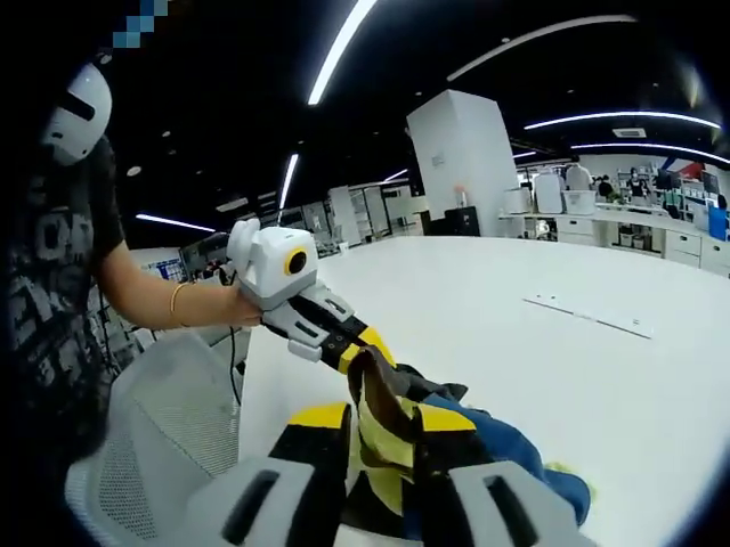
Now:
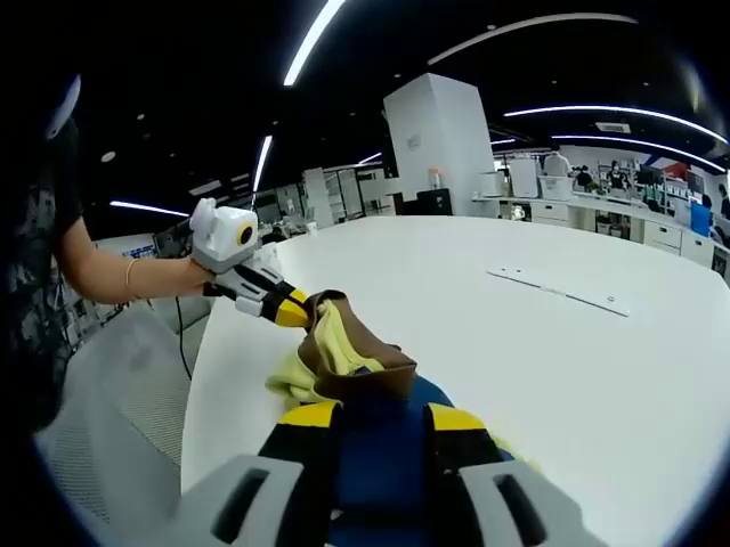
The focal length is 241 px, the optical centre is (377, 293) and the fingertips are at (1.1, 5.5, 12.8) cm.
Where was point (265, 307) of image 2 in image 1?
[324, 354]
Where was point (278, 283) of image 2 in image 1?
[346, 319]
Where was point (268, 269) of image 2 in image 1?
[334, 300]
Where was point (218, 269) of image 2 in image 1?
[265, 306]
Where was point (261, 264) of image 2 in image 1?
[325, 294]
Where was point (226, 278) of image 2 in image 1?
[276, 316]
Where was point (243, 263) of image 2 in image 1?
[300, 294]
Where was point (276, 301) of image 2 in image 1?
[339, 347]
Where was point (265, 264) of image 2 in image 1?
[329, 294]
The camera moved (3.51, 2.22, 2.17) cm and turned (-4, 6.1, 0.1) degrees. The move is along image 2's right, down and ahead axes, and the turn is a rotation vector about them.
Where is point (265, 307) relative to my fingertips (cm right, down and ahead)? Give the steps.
Same point in image 1: (324, 354)
Lens distortion: too large to triangulate
Depth by eye ≈ 24.6 cm
Right of the camera ≈ -12.4 cm
Down from the camera ≈ 1.5 cm
From the fingertips = (right, down, depth) − fingertips = (-12.4, 1.5, 24.6) − (1.1, 5.5, 12.8) = (-13.5, -4.0, 11.8) cm
Between the fingers? no
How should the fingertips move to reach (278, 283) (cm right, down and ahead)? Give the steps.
Same point in image 1: (346, 319)
Lens distortion: too large to triangulate
Depth by eye ≈ 27.5 cm
Right of the camera ≈ -11.9 cm
Down from the camera ≈ -1.3 cm
From the fingertips = (right, down, depth) − fingertips = (-11.9, -1.3, 27.5) − (1.1, 5.5, 12.8) = (-13.0, -6.8, 14.7) cm
Between the fingers? no
